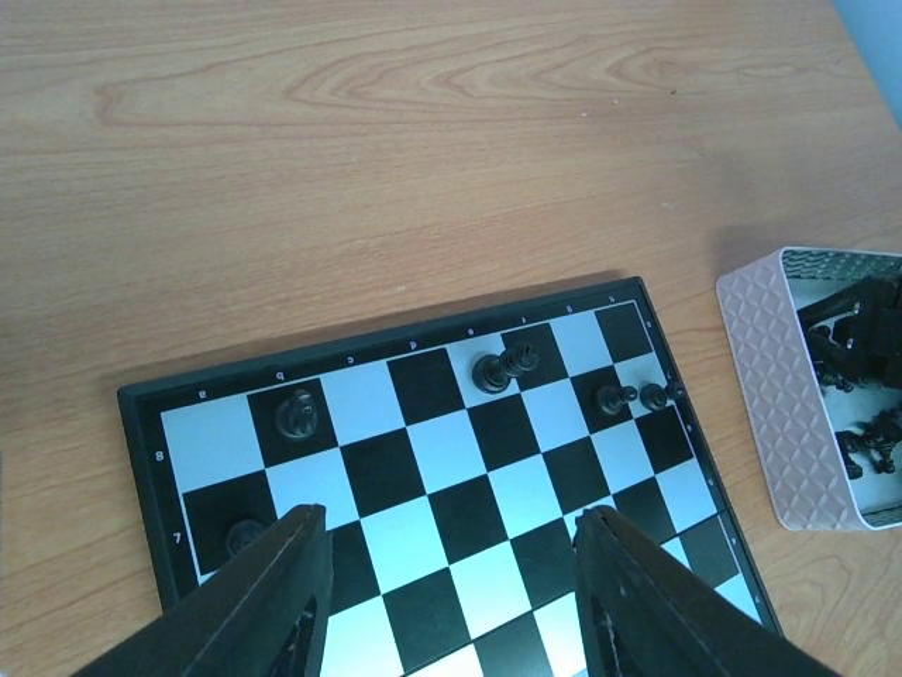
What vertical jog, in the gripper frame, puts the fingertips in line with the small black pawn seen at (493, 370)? down: 2.0 inches
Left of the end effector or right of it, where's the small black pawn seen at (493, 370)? right
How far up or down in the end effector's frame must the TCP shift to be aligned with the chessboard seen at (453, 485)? down: 3.7 inches
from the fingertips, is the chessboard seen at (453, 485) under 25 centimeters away yes
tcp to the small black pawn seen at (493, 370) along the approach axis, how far 6.3 inches
